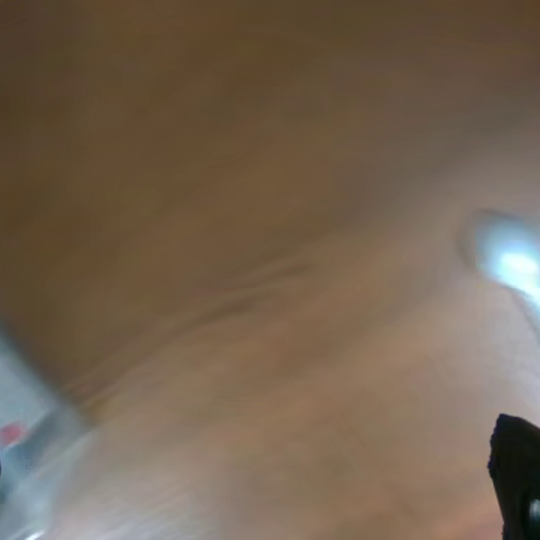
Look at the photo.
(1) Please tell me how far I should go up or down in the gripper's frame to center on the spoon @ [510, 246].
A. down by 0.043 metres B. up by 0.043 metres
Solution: A
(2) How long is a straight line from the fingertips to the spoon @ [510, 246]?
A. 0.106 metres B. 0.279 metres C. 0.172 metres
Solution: B
